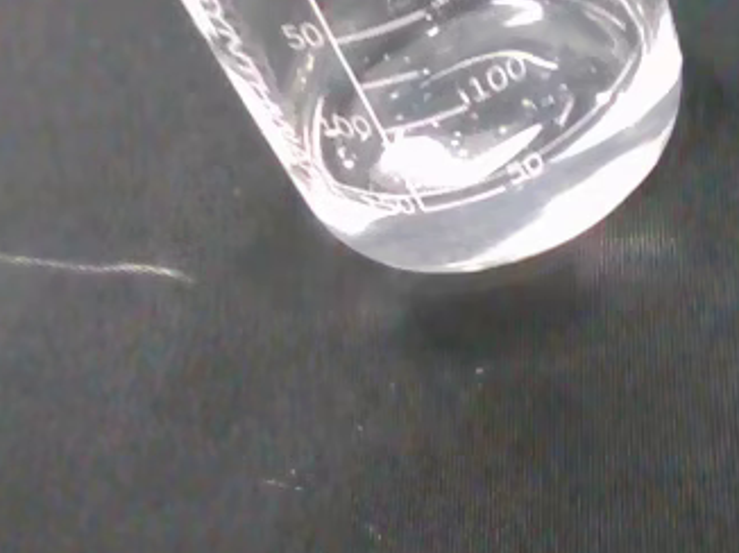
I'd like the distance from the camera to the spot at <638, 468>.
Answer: I'd estimate 19.0 cm.
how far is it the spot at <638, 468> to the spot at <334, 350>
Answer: Around 5.4 cm, point to point.
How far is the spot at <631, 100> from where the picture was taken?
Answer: The spot at <631, 100> sits about 21.2 cm away.
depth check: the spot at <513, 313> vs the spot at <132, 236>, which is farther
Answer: Farther: the spot at <132, 236>
